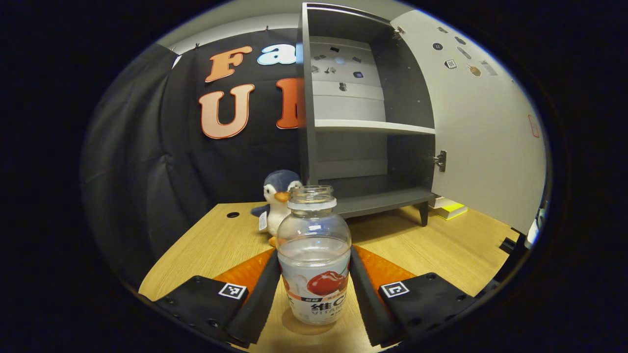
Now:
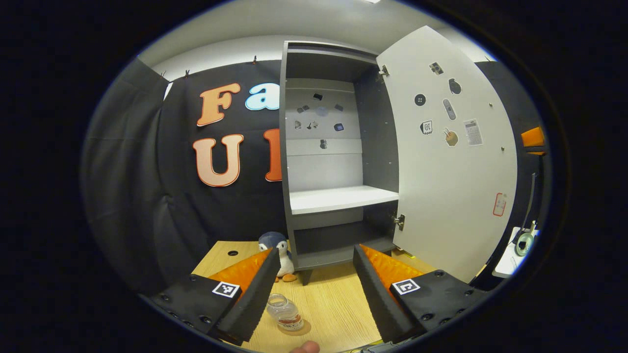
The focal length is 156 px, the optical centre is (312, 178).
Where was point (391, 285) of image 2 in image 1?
on the gripper
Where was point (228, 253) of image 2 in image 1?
[228, 215]
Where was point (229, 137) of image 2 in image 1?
[239, 87]
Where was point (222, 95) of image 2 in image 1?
[233, 55]
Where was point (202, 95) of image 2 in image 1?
[212, 58]
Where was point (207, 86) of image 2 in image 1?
[218, 51]
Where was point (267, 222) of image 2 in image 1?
hidden
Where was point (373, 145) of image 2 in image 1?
[396, 90]
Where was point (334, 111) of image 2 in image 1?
[352, 62]
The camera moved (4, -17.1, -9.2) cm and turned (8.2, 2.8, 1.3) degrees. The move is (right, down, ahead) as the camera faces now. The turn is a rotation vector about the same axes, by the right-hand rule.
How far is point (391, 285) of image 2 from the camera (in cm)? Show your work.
Same point in image 1: it moves with the camera, so can't triangulate
Depth by eye ≈ 6.7 cm
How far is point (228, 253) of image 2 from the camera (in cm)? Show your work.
Same point in image 1: (228, 215)
Lens distortion: too large to triangulate
Depth by eye ≈ 65.5 cm
